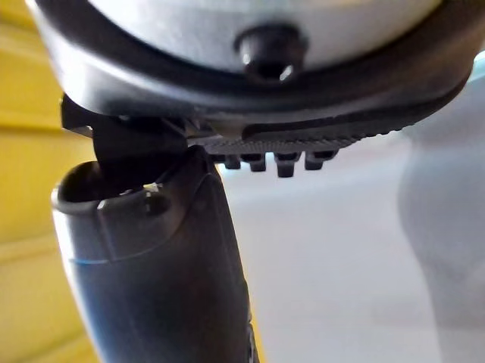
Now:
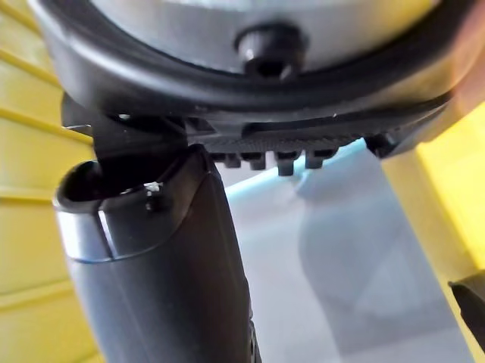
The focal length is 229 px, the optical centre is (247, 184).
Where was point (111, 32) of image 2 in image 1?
moved
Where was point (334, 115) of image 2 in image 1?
on the gripper
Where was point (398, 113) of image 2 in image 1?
on the gripper
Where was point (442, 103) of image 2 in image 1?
on the gripper
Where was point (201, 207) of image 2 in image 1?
on the gripper
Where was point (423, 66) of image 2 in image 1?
moved
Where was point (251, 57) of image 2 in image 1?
moved
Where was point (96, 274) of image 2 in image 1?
moved
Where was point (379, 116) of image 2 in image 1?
on the gripper
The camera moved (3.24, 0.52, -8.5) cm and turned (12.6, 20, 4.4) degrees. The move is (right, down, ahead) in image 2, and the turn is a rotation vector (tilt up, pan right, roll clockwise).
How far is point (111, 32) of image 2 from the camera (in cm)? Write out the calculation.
Match in image 1: it moved, so can't triangulate
Depth ≈ 5.3 cm
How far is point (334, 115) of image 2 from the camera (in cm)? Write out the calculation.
Match in image 1: it moves with the camera, so can't triangulate
Depth ≈ 6.6 cm
